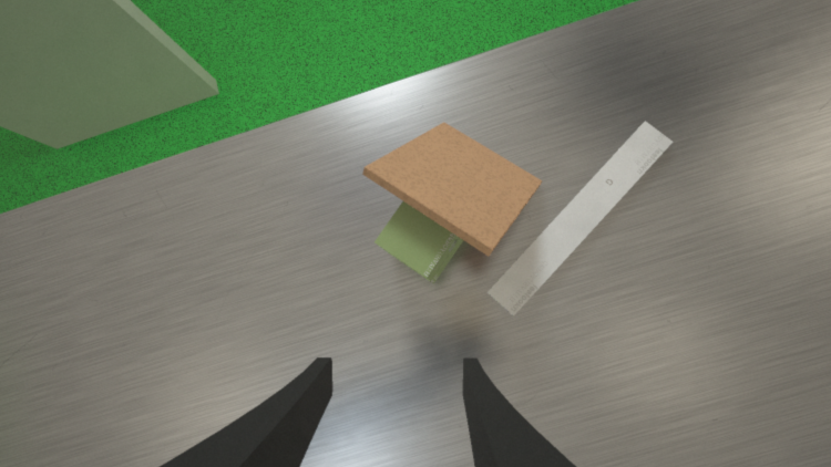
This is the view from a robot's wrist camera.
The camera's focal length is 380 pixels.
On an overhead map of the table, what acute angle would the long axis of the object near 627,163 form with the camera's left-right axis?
46 deg
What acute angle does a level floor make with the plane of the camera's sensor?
14 deg
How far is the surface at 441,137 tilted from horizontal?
43 deg
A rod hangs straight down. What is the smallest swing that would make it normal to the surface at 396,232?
0 deg
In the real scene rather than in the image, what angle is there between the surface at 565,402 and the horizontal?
0 deg
